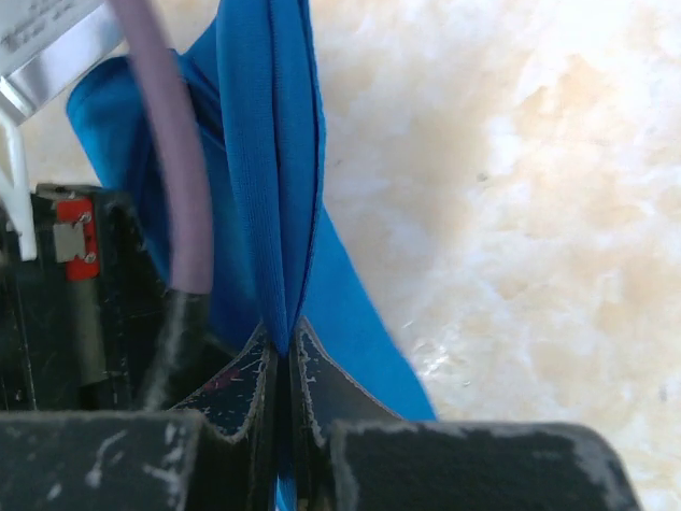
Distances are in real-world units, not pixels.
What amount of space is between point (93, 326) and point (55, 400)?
2.0cm

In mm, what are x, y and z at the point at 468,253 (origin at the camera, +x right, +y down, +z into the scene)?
(56, -1, 214)

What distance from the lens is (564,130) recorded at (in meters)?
0.21

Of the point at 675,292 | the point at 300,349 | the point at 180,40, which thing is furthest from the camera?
the point at 675,292

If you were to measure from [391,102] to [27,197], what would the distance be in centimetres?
15.0

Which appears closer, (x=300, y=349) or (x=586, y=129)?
(x=300, y=349)

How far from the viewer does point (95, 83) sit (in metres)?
0.18

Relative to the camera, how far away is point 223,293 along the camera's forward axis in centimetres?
20.7

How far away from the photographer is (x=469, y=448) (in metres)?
0.03

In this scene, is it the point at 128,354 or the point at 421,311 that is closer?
the point at 128,354

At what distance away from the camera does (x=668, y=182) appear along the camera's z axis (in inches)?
8.45

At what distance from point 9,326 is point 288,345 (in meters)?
0.07

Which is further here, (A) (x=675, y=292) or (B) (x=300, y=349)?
(A) (x=675, y=292)

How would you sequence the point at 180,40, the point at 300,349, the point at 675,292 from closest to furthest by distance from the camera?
the point at 300,349
the point at 180,40
the point at 675,292

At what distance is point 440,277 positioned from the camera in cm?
21.4

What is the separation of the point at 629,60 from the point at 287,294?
184 millimetres

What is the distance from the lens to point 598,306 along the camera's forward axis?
0.22 meters

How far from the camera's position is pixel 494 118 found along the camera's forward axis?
209mm

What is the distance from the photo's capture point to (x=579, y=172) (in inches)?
8.36

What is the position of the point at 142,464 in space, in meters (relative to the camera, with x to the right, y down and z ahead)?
(-0.014, 0.014, 0.031)

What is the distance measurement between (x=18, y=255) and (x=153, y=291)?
40 millimetres

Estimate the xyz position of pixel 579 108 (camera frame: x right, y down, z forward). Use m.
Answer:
(0.103, -0.064, 0.210)
